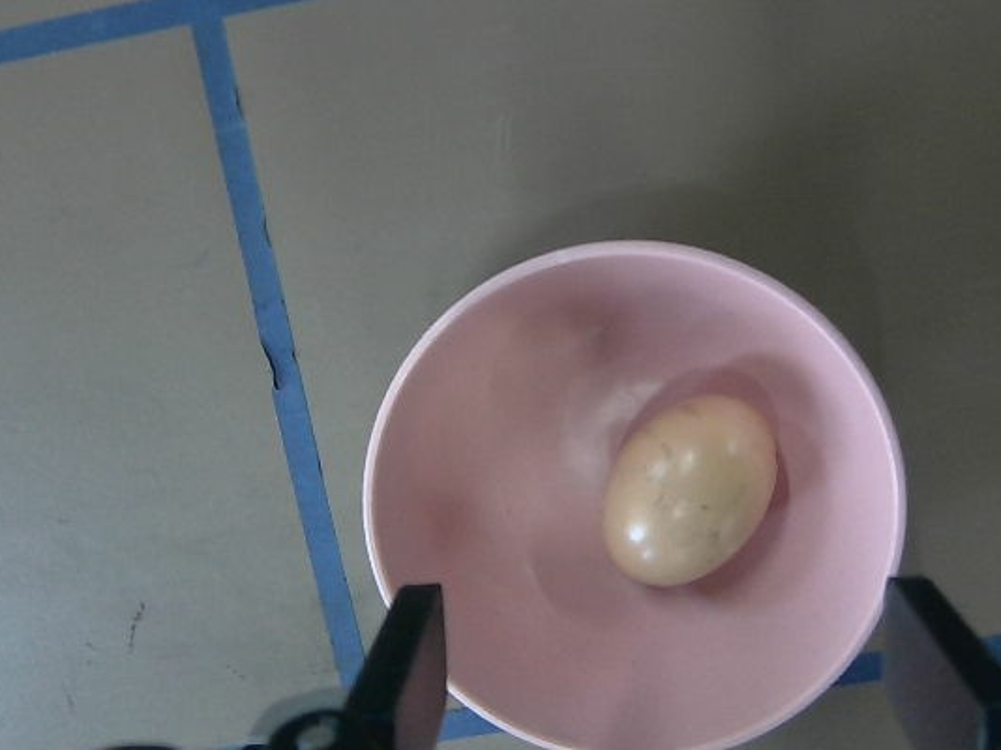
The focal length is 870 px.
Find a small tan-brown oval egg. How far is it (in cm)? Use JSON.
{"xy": [692, 477], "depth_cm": 23.2}
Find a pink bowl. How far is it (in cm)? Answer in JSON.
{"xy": [508, 411], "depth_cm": 25.0}
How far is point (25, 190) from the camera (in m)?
0.266
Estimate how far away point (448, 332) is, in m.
0.212
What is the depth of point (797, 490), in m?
0.244
